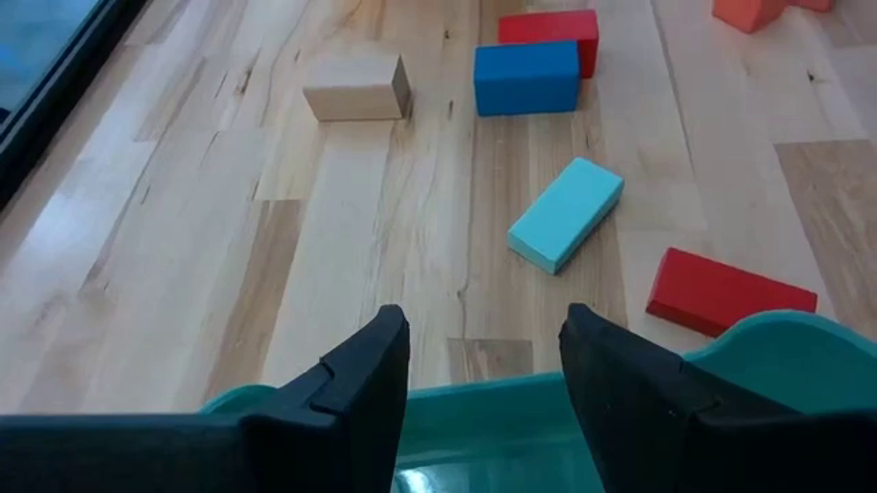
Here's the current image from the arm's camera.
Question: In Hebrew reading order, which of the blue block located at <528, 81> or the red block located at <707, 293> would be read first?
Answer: the red block

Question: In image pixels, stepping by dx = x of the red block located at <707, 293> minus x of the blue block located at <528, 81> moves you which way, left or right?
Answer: right

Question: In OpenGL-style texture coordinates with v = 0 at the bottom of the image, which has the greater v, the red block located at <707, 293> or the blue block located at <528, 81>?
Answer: the blue block

